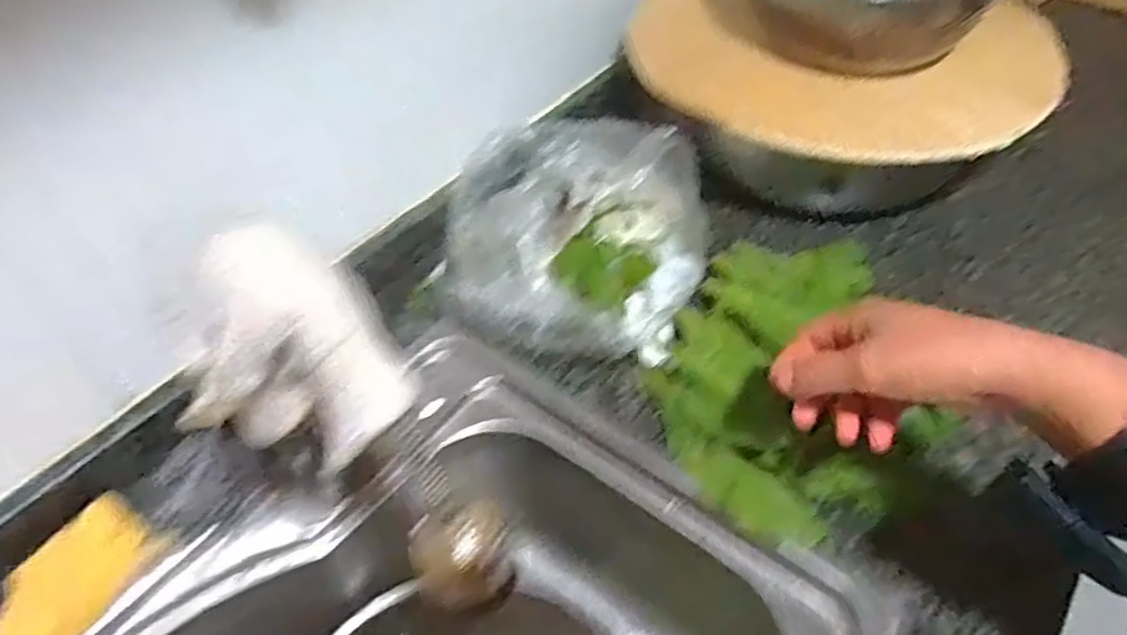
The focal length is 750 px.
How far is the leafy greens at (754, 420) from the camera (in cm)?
59.1
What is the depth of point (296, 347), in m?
0.30
